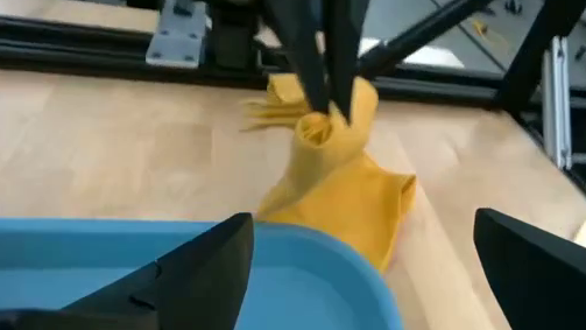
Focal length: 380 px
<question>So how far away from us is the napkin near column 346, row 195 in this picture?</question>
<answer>28.4 centimetres</answer>
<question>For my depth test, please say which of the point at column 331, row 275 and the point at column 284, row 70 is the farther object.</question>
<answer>the point at column 284, row 70</answer>
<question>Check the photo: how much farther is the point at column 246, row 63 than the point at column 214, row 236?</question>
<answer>29.9 centimetres</answer>
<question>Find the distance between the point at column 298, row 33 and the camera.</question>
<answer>14.2 centimetres</answer>
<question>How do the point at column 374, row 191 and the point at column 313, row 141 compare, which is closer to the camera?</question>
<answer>the point at column 313, row 141</answer>
